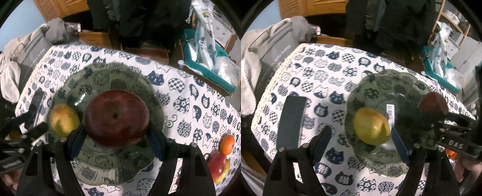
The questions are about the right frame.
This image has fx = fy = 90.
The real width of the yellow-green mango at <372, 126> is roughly 0.063 m.
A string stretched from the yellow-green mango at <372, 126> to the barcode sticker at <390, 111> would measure 0.102 m.
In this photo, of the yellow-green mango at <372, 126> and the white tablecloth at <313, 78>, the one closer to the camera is the yellow-green mango.
